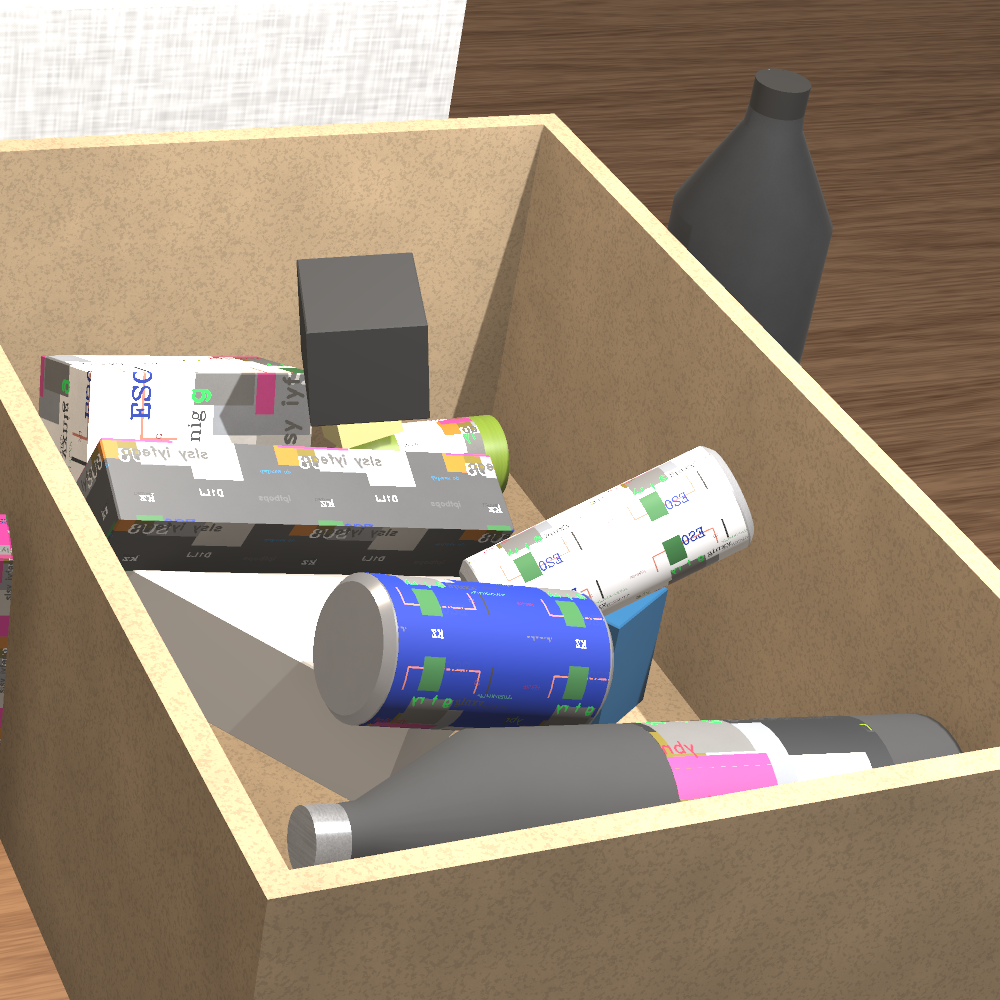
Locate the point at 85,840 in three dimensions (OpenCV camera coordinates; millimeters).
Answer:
(-178, 146, 1163)

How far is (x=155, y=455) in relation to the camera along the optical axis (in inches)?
48.60

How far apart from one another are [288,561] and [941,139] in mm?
3215

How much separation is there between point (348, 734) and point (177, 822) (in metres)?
0.19

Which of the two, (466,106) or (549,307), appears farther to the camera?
(466,106)

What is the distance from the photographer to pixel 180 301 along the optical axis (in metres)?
1.52

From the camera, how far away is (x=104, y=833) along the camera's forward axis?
3.725ft

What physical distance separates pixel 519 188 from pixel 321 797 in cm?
40.8

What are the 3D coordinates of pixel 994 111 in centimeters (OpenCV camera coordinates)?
(81.5, -64.0, 445.8)

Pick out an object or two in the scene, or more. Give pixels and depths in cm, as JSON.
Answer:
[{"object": "can", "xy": [628, 535], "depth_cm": 125.9}]

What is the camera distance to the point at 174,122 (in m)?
1.86

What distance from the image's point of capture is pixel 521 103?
4190 mm

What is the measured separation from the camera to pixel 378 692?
1145 mm

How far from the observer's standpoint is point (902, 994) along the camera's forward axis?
1151mm

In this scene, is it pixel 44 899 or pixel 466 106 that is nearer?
pixel 44 899

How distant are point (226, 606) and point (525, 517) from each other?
1.287 ft

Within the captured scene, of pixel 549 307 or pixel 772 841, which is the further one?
pixel 549 307

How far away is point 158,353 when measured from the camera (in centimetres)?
153.1
